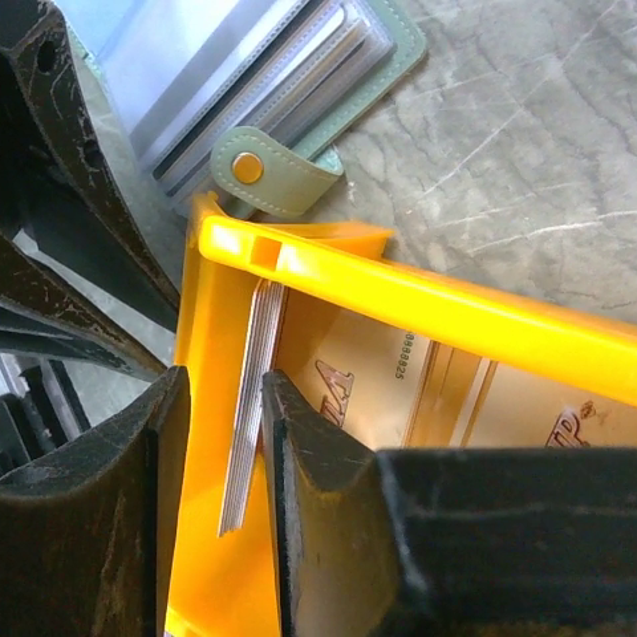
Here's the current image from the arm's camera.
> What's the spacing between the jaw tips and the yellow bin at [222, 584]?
around 6.8 cm
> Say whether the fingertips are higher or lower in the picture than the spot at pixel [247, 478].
higher
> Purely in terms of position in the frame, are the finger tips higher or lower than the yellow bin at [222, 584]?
higher
